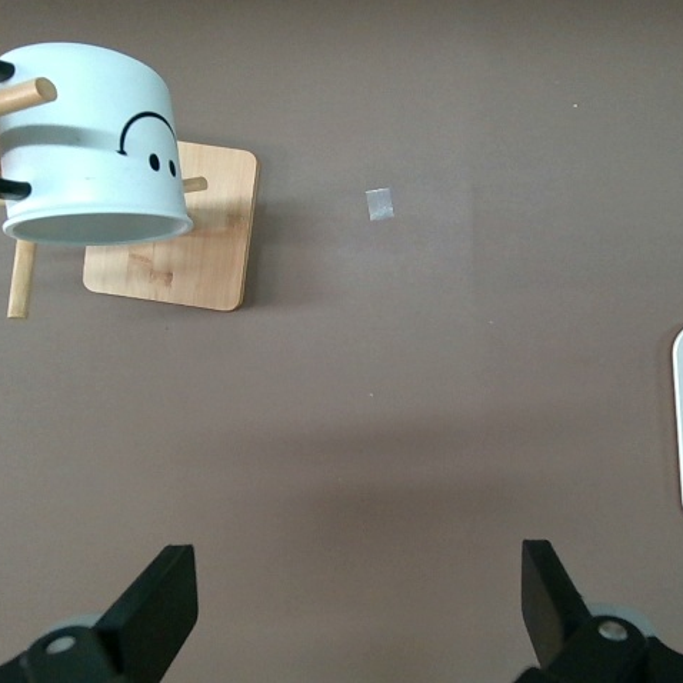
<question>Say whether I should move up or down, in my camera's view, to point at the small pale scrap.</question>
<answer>up</answer>
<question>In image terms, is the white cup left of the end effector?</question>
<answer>yes</answer>
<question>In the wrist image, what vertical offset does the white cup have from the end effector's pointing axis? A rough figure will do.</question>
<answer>14 centimeters up</answer>
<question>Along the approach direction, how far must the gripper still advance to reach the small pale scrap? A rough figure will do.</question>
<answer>41 centimeters</answer>
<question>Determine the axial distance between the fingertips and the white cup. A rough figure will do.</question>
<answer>12 centimeters</answer>
